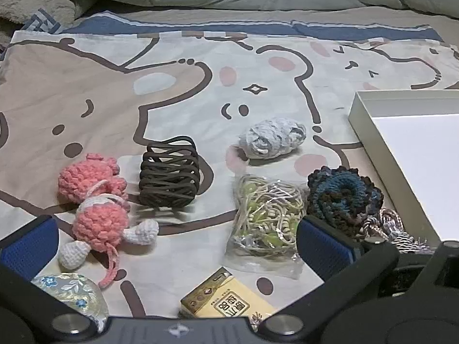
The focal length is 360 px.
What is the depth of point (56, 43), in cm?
58.8
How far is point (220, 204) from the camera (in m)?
0.391
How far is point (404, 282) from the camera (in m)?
0.081
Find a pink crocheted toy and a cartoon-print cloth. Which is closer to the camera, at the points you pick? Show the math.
Pink crocheted toy: pixel (96, 173), depth ≈ 37.5 cm
Cartoon-print cloth: pixel (63, 97), depth ≈ 52.5 cm
Compare the depths: 37.5 < 52.5
Closer: pink crocheted toy
